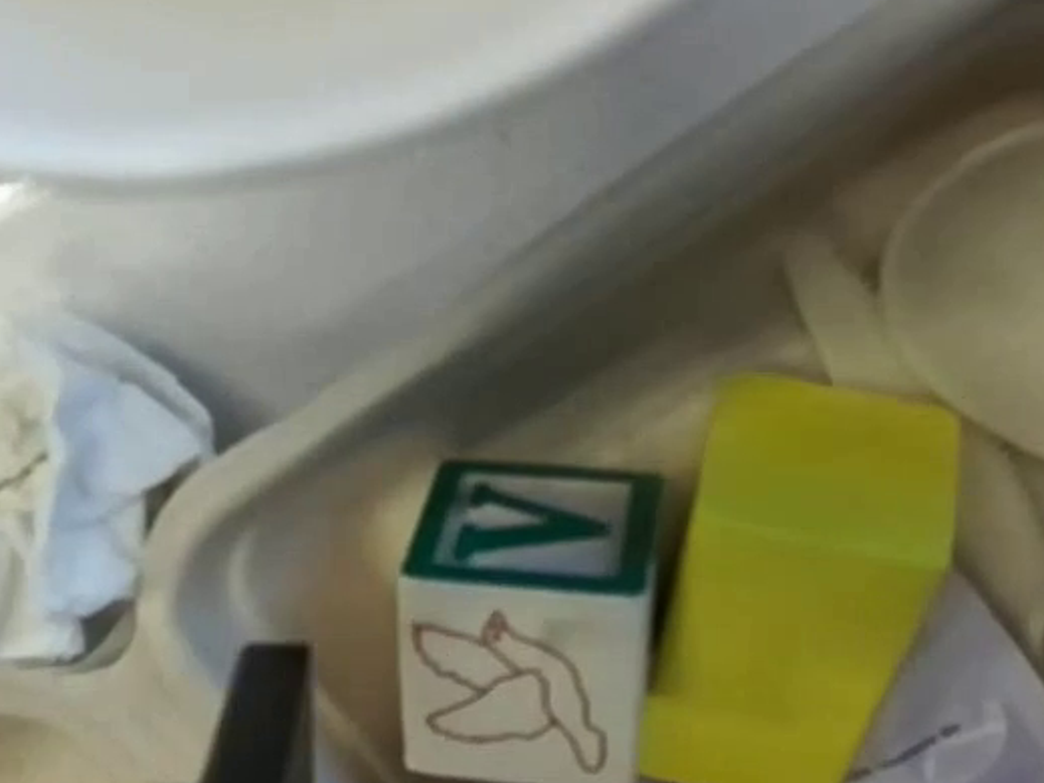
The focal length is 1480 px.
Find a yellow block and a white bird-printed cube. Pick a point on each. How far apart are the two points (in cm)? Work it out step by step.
Yellow block: at (829, 465), depth ≈ 16.8 cm
White bird-printed cube: at (526, 580), depth ≈ 16.4 cm
Difference in the image plane ≈ 3.7 cm
Depth difference = 16.8 - 16.4 = 0.4 cm
Straight-line distance = sqrt(difference in the image plane^2 + depth difference^2) = sqrt(3.7^2 + 0.4^2) = 3.7 cm
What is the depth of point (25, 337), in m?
0.20
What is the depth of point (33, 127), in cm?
7.1
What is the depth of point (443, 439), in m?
0.20
